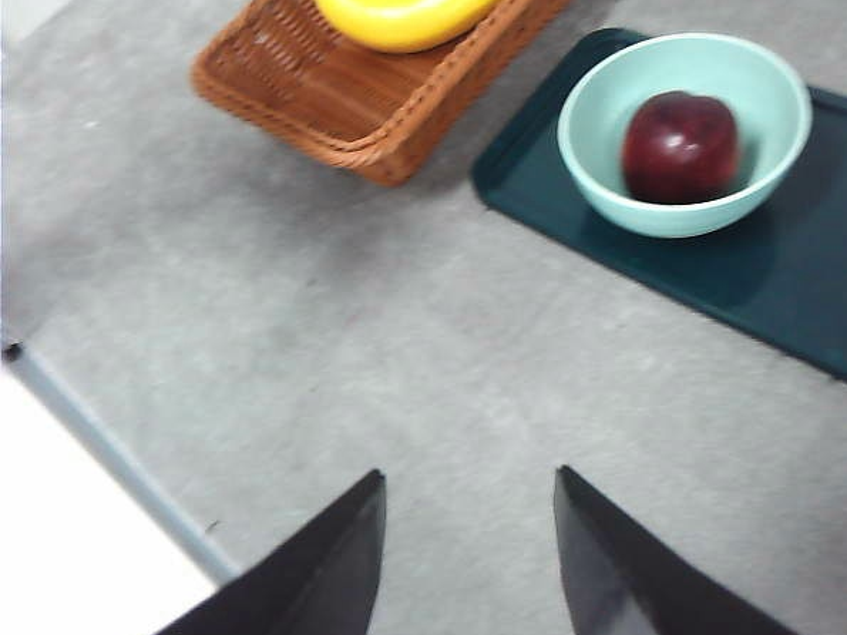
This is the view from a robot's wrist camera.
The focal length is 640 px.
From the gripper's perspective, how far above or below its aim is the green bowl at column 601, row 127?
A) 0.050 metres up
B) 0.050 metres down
A)
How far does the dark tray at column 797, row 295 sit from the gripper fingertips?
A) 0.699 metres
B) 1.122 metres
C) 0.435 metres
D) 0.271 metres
D)
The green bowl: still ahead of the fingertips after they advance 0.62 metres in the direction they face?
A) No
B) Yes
A)
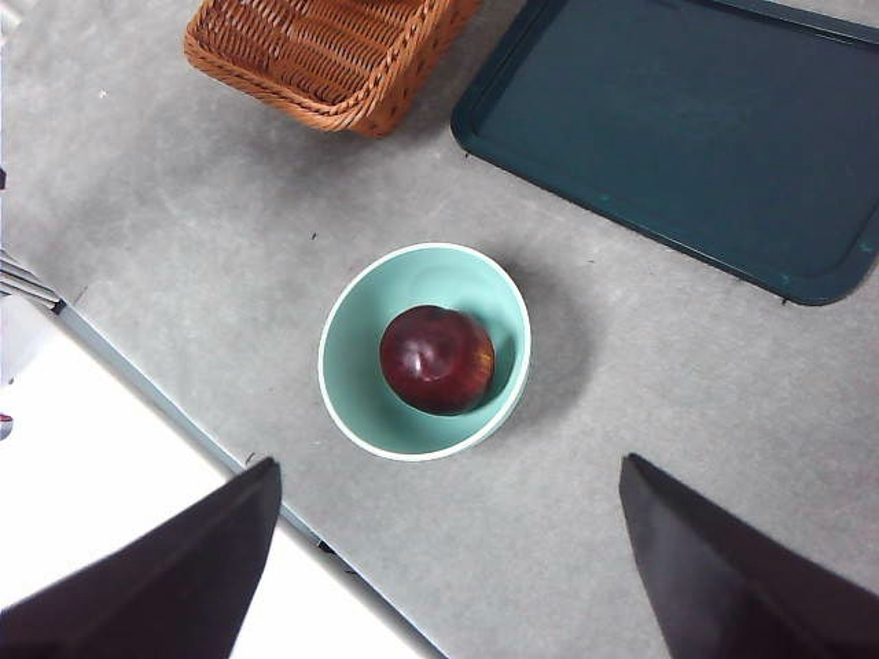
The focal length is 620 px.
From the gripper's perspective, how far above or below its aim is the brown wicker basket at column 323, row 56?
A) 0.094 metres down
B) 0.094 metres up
B)
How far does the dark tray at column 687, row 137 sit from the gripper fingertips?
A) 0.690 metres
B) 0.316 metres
B)
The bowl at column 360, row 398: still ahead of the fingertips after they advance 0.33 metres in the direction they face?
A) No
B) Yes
A)
